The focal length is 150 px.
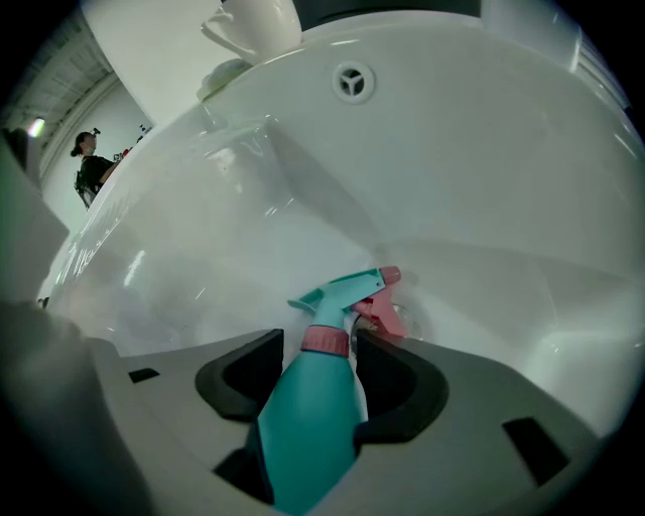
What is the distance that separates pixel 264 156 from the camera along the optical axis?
131mm

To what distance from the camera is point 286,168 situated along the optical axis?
14.5cm

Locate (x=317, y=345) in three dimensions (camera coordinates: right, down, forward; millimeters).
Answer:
(-1, 51, 79)

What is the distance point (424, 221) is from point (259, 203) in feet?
0.497

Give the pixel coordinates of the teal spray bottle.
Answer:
(308, 424)

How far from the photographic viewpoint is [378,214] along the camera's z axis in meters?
0.118

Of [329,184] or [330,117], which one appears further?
[329,184]

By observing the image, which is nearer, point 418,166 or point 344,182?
point 418,166

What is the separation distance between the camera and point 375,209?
0.386ft

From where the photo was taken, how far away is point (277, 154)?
13.6 centimetres

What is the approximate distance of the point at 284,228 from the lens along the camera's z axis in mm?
153

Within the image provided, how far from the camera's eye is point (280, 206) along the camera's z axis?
160 mm

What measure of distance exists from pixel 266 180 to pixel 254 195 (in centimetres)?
1.9

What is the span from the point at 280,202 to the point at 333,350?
148mm

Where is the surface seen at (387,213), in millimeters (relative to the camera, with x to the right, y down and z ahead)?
(53, -34, 112)

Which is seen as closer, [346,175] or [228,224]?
[346,175]

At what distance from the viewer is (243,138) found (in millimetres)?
114

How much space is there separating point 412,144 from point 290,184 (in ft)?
0.405
